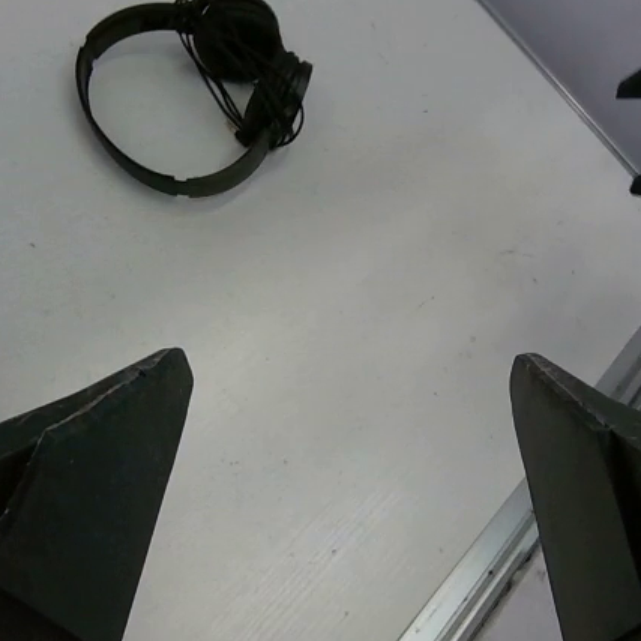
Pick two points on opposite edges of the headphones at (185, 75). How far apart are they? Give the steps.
Physical span ≈ 16.1 cm
Edge pixels: (136, 6), (253, 170)
Span in the image = √((253 − 136)² + (170 − 6)²) = 201 px
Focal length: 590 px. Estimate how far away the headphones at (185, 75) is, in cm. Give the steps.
Depth = focal length × physical span / span in the image = 590 × 16.1 / 201 = 47.3 cm
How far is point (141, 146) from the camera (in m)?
0.446
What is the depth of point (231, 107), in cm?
48.4
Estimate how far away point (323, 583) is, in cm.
37.2
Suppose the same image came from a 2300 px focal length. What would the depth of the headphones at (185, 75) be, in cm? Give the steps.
Depth = focal length × physical span / span in the image = 2300 × 16.1 / 201 = 184.2 cm
